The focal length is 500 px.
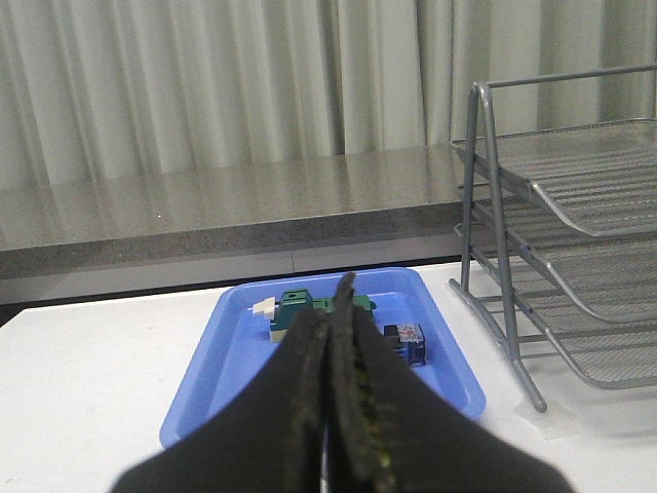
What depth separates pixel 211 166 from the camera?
1.35 m

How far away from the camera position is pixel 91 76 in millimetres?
1255

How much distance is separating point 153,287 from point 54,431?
1.047ft

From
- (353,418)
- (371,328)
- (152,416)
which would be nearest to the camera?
(353,418)

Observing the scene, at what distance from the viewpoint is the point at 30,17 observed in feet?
4.01

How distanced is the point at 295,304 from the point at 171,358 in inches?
6.12

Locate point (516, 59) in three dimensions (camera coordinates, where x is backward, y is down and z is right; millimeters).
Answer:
(-1287, -418, 476)

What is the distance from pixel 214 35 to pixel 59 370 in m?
0.92

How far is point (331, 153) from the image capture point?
52.28 inches

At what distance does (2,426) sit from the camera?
491mm

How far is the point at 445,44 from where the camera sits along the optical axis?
4.119 ft

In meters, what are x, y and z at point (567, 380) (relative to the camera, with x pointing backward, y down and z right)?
(-0.459, 0.142, 0.215)

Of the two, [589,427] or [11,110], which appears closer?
[589,427]

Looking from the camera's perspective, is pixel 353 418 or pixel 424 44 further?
pixel 424 44

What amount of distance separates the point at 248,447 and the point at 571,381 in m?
0.47

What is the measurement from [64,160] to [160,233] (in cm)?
74.2

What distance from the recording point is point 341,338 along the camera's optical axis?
101mm

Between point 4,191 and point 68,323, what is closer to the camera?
point 68,323

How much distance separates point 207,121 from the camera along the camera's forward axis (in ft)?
4.30

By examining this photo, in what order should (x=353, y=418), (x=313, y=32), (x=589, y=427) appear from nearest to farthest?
(x=353, y=418)
(x=589, y=427)
(x=313, y=32)

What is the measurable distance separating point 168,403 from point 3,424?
0.16m

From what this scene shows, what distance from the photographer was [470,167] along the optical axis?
21.64 inches

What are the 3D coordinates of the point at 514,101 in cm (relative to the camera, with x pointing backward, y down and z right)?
(-132.7, -32.1, 48.6)
